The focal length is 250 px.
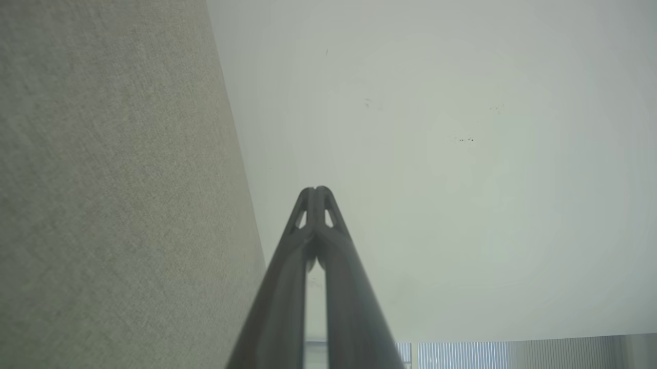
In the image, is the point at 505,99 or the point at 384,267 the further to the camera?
the point at 384,267

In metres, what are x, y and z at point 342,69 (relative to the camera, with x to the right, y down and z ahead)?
(0.033, -0.225, 0.525)

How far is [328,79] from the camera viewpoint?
0.536 m

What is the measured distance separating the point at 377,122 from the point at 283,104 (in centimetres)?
22.0

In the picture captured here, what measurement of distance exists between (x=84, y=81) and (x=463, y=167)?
0.726m

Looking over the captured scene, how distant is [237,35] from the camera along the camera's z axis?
48.9 centimetres

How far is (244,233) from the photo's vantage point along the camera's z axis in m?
0.394

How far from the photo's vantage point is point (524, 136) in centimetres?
60.6

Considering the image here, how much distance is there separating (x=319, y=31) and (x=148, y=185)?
433mm

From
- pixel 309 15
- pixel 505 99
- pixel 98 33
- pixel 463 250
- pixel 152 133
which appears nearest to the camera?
pixel 98 33

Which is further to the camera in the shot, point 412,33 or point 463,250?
point 463,250

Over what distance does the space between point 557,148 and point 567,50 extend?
249 millimetres

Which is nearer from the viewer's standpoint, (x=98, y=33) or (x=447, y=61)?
(x=98, y=33)

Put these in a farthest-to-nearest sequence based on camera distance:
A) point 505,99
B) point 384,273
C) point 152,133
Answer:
1. point 384,273
2. point 505,99
3. point 152,133

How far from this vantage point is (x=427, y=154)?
641 millimetres

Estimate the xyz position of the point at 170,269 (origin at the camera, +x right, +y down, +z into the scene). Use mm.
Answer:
(-134, 80, 213)

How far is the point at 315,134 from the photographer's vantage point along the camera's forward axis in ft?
1.994

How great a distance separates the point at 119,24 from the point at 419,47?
1.629 ft

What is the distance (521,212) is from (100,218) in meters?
0.945

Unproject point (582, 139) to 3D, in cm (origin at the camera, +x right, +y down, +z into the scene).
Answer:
(65.0, -9.4, 60.6)

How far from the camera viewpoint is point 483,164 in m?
0.654

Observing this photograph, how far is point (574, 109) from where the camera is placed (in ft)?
1.854

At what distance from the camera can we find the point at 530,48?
495mm
